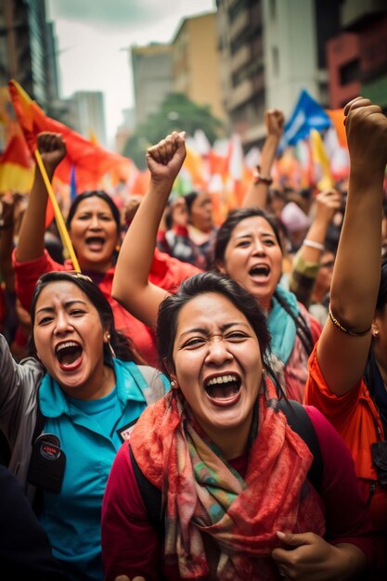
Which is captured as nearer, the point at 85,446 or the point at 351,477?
the point at 351,477

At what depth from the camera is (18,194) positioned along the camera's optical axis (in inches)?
215

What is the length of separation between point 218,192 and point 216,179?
31 centimetres

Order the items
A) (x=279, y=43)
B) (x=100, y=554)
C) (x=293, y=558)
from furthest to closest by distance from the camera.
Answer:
(x=279, y=43)
(x=100, y=554)
(x=293, y=558)

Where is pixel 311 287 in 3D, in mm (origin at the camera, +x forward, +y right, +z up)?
(3398, 659, 18)

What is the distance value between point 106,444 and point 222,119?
64.6 m

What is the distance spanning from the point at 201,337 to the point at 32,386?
783 millimetres

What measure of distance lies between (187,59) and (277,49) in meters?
39.4

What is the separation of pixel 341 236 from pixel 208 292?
49 centimetres

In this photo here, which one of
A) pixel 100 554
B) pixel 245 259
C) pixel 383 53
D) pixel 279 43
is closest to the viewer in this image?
pixel 100 554

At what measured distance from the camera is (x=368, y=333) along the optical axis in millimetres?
1759

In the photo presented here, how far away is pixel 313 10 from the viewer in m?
32.3

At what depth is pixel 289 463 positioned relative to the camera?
1762 millimetres

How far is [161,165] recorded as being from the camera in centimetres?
249

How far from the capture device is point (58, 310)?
2391 millimetres

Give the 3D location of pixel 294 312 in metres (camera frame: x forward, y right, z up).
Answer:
(2.93, 0.49, -0.11)

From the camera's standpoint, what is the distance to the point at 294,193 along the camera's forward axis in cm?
838

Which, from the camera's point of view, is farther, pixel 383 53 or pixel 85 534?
pixel 383 53

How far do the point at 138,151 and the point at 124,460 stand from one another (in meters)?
66.4

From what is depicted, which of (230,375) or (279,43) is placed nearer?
(230,375)

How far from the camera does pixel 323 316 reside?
3.42 meters

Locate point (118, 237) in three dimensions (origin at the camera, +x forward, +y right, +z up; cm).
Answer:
(354, -44, 31)

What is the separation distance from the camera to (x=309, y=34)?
33.0 meters
